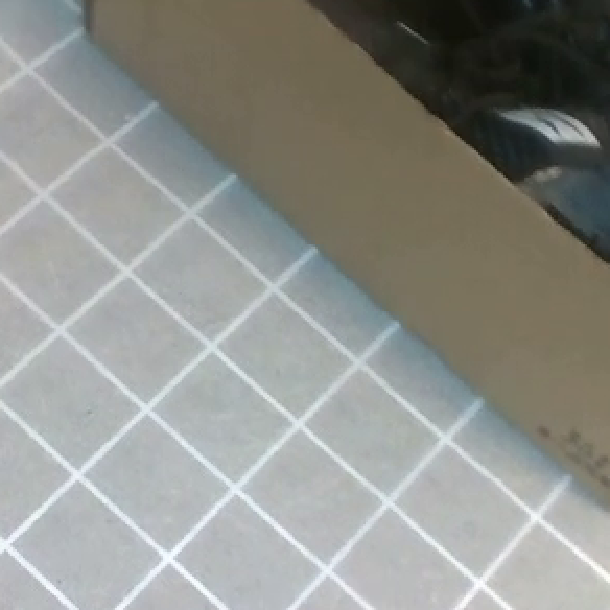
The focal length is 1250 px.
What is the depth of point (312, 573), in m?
0.488
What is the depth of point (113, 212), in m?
0.529
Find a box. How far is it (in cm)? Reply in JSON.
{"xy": [579, 360], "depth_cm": 45.4}
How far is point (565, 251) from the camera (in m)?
0.415
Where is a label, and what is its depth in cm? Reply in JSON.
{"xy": [556, 128], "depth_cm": 50.6}
